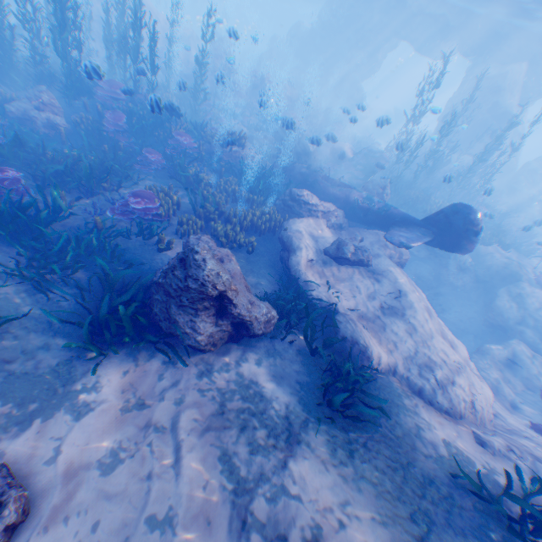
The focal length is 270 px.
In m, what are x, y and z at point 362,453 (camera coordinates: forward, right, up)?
(4.55, 1.53, -3.06)

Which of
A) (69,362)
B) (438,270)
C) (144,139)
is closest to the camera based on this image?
(69,362)

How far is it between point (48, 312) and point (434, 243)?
40.1ft

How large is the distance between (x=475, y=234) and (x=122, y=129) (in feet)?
47.6

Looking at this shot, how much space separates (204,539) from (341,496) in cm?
188

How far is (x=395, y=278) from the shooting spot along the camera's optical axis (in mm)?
9656

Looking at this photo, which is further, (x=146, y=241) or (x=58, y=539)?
(x=146, y=241)

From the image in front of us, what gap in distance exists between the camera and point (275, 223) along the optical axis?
10.7 meters

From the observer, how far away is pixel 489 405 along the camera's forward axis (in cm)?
753

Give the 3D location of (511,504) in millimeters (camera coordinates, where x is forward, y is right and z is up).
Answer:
(4473, 3976, -3851)

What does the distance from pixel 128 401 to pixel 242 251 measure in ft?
19.0

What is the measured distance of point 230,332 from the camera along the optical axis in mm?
6195

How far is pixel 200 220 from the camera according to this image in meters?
9.21

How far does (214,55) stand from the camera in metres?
22.5

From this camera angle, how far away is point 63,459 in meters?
3.98

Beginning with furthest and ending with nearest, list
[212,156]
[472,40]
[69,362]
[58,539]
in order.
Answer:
[472,40] → [212,156] → [69,362] → [58,539]

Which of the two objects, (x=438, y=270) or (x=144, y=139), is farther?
(x=438, y=270)

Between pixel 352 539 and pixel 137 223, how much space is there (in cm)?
873

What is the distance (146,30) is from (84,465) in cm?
3261

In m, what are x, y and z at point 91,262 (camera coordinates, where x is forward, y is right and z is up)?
(7.14, -4.72, 0.21)

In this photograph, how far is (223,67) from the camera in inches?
869

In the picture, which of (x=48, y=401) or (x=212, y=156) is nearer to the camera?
(x=48, y=401)

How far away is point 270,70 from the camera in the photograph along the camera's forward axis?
3394 cm
